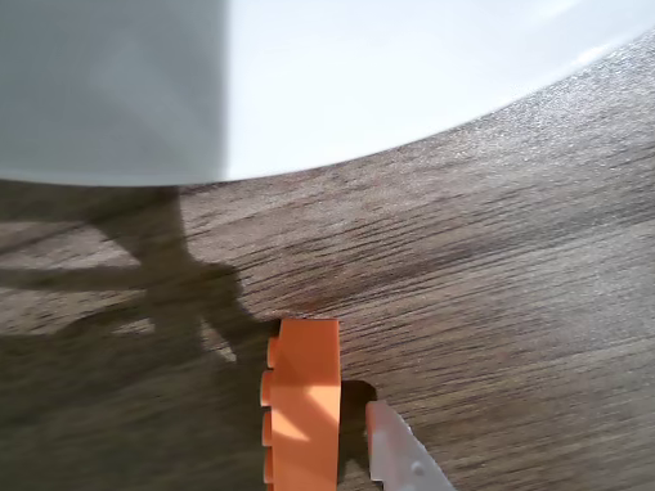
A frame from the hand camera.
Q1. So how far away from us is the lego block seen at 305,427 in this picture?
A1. That's 81 mm.

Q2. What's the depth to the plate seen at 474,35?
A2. I'd estimate 57 mm.

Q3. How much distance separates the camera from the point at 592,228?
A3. The camera is 90 mm from the point at 592,228.

